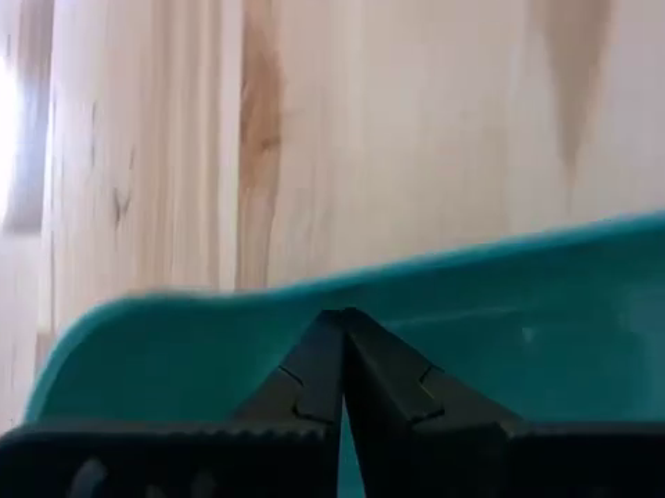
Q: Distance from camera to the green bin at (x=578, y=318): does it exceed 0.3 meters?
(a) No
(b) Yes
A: (a)
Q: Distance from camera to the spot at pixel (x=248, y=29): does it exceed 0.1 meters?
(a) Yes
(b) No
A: (a)
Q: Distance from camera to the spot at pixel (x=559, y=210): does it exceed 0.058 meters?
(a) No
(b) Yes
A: (b)
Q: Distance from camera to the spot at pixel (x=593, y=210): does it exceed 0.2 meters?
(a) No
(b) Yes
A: (a)
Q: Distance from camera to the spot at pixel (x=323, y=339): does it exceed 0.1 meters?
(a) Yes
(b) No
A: (b)
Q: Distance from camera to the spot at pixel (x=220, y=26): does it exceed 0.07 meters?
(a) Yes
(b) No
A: (a)
